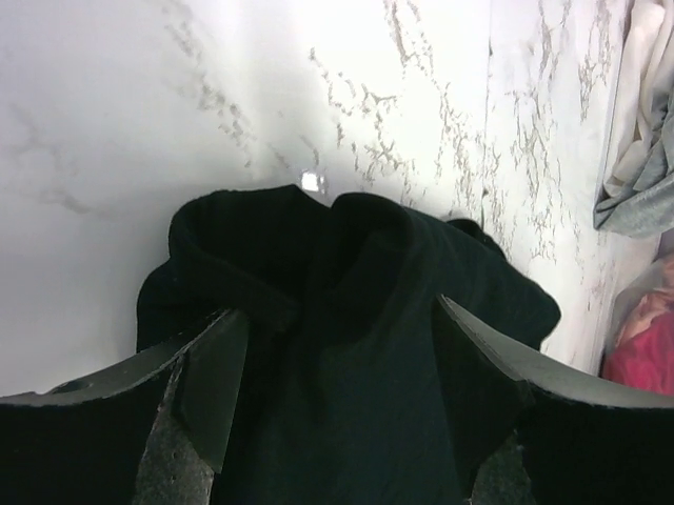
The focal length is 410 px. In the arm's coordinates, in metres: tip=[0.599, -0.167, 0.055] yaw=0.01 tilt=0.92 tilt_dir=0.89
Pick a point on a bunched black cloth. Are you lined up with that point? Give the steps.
Bunched black cloth: pixel (348, 242)
Where the gripper would land if lowered straight down: (305, 292)
Gap right in the image ≈ 0.021 m
Gap up in the image ≈ 0.018 m
Image right, in the arm's axes = (cos(yaw), sin(yaw)) = (cos(0.01), sin(0.01)) = (1.000, 0.010)
Image up, in the arm's axes = (-sin(yaw), cos(yaw)) = (-0.010, 1.000)
Move = gap right × image right + gap up × image up = 0.021 × (1.000, 0.010) + 0.018 × (-0.010, 1.000) = (0.021, 0.018) m
Goal = tip + move = (0.599, -0.167) + (0.021, 0.018) = (0.620, -0.149) m
Distance to move = √(0.021² + 0.018²) = 0.028 m
Lined up (within 0.02 m)? 0.028 ≥ 0.02, so no
